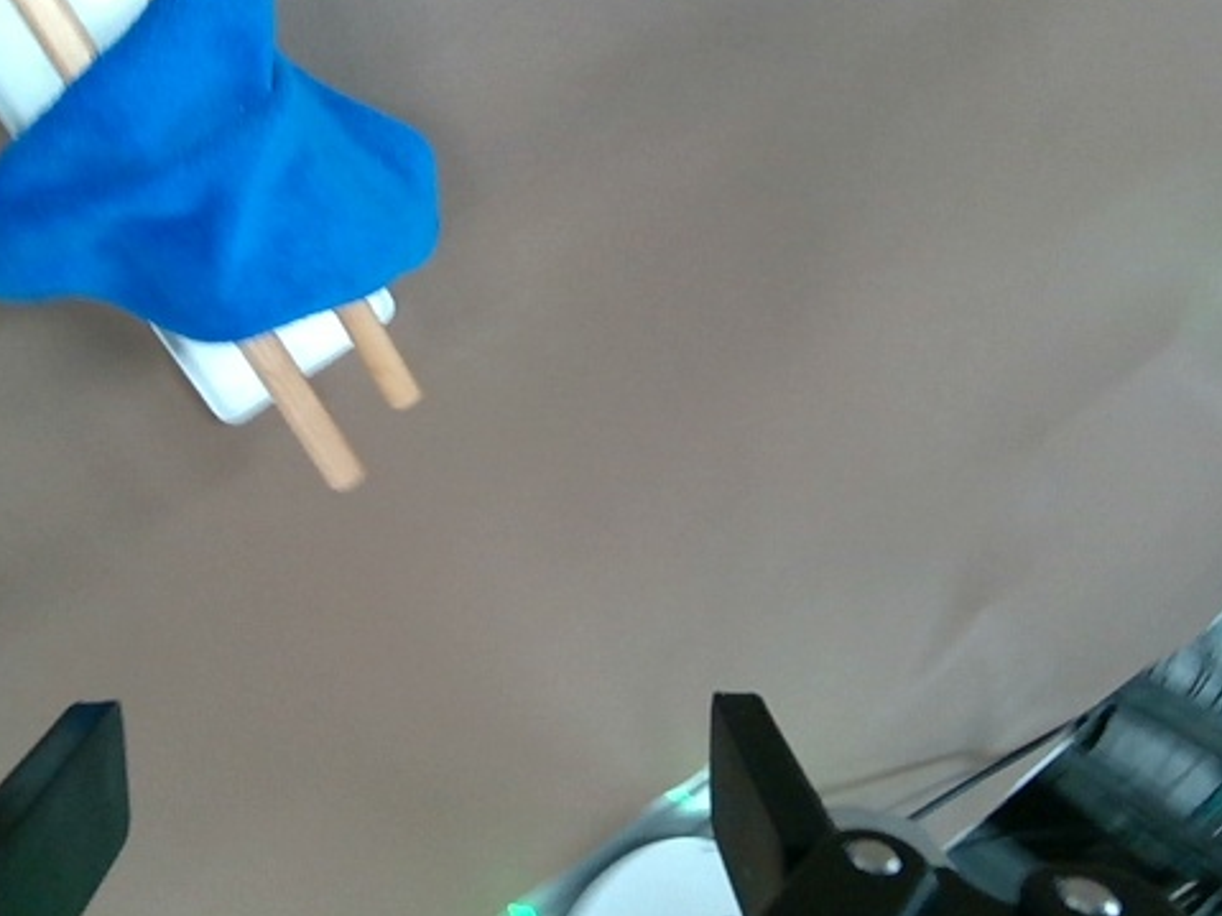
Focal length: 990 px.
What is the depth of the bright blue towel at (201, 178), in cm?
33.9
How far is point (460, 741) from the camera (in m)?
0.60
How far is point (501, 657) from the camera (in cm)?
60.2
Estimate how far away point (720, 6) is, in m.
0.56
